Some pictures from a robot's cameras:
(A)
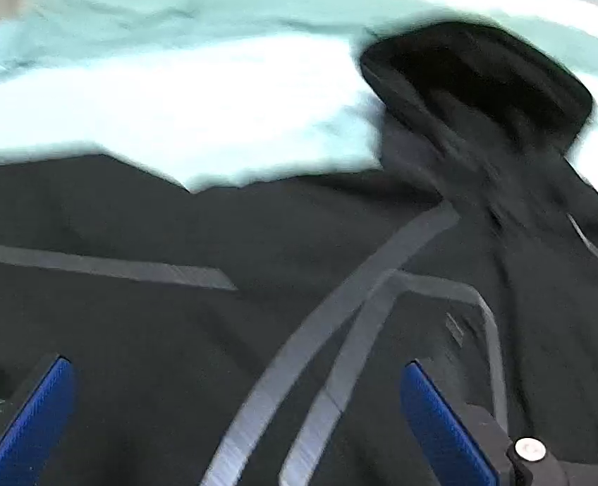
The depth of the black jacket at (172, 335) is 0.21 m.
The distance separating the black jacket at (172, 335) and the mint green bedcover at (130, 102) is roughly 0.38 m.
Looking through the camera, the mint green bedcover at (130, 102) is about 0.49 m away.
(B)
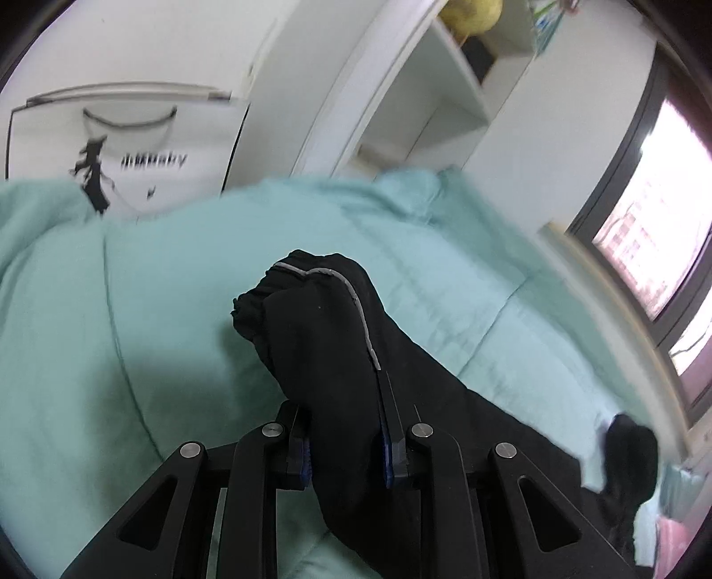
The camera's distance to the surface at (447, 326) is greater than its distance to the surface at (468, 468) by 0.25 m.
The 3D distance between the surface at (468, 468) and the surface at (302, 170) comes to 0.38 m.
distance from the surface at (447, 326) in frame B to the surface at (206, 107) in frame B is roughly 0.41 m
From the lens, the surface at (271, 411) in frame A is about 0.19 m away.
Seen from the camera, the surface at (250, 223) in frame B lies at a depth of 0.25 m.
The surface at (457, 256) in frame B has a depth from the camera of 0.51 m.
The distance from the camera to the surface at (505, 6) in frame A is 0.72 m.
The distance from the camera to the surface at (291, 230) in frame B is 0.27 m.
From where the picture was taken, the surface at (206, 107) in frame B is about 0.24 m away.
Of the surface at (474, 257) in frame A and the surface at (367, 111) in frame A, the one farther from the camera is the surface at (367, 111) in frame A.
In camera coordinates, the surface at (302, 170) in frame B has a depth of 0.35 m.
